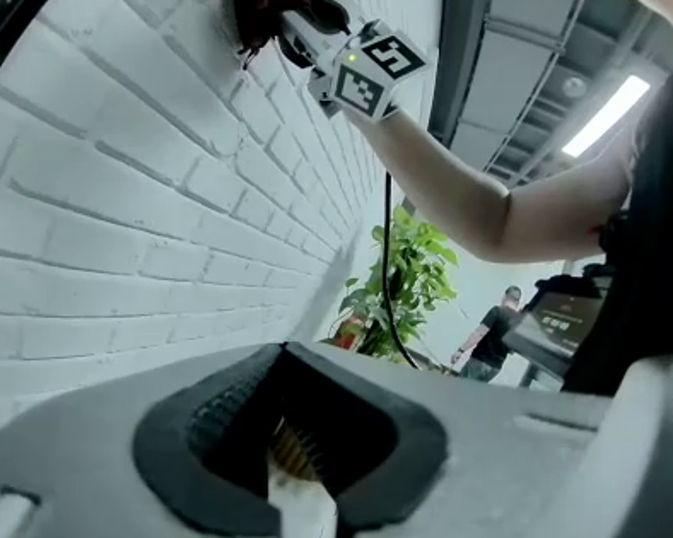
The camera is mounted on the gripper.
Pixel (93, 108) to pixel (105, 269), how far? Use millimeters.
Approx. 178 mm

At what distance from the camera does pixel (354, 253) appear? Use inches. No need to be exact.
Approx. 65 in

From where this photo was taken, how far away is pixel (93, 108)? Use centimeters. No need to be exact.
Approx. 13 cm

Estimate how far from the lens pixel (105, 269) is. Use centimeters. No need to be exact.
Approx. 22 cm

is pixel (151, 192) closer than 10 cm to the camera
No

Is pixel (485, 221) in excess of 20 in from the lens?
No

